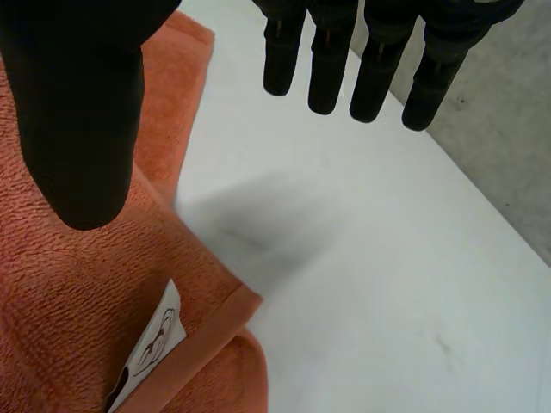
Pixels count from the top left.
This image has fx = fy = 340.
> The spot at pixel (x=184, y=170) vs the spot at pixel (x=382, y=218): is the first one farther from the camera?
no
> Tell me the distance from the camera to the spot at pixel (x=457, y=337). Give it in cm. Roughly is fine. Say it as you would aloud.
thirty-three centimetres
> The spot at pixel (x=274, y=99) from the spot at pixel (x=291, y=350), distance? Give it in cm. Roughly is fine. Say it as you would aloud.
twenty-eight centimetres
> Who is nearer to the camera, the spot at pixel (x=441, y=322) or the spot at pixel (x=274, y=99)?
the spot at pixel (x=441, y=322)
> Of the two, the spot at pixel (x=306, y=210) and the spot at pixel (x=291, y=350), which one is farther back?
the spot at pixel (x=306, y=210)
